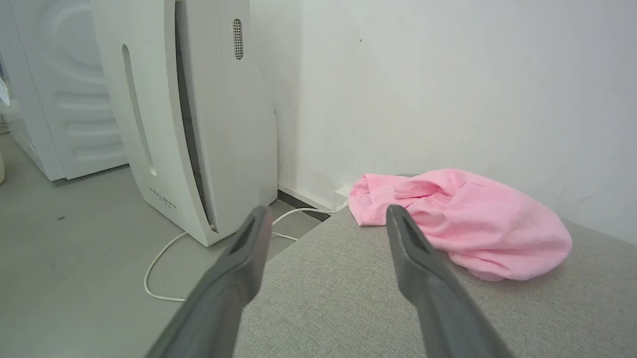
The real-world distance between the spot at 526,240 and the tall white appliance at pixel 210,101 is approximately 66 centimetres.
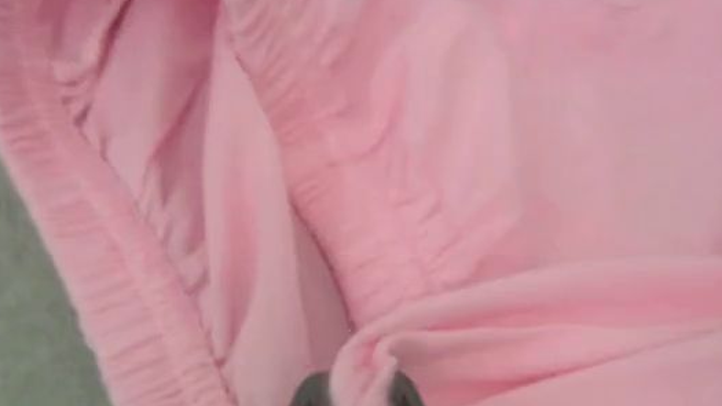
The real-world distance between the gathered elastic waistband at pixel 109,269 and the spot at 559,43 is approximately 14 centimetres.
